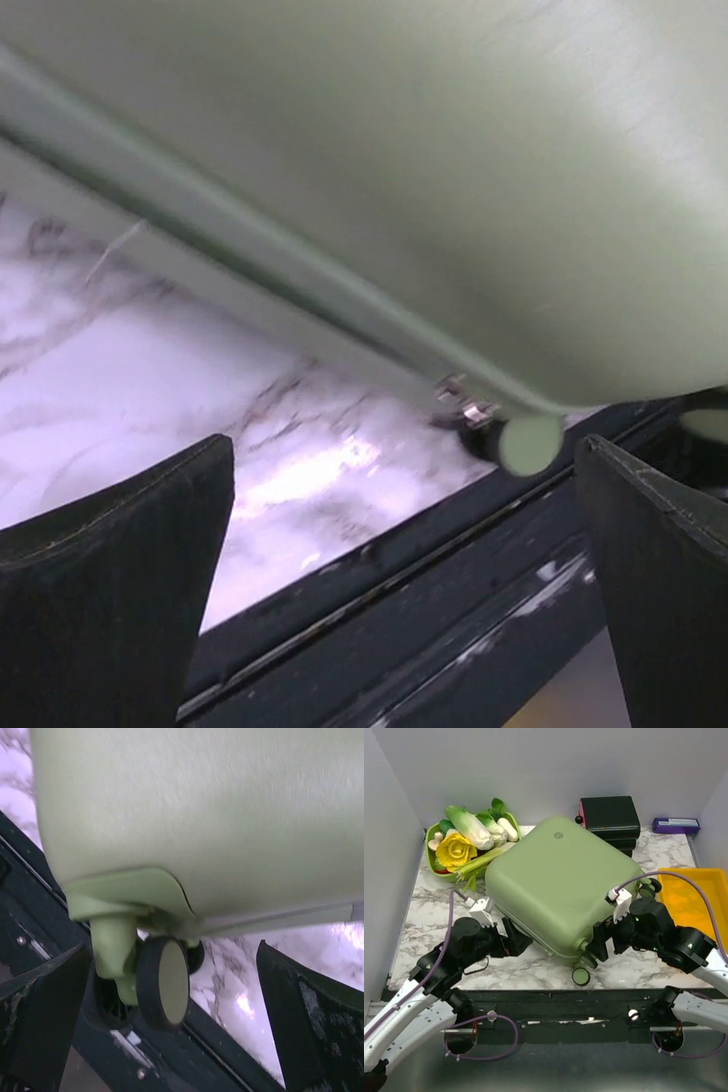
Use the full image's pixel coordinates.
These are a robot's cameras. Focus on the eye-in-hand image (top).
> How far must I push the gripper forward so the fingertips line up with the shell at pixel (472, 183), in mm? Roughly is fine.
50 millimetres.
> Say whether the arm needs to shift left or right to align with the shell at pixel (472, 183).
Right.
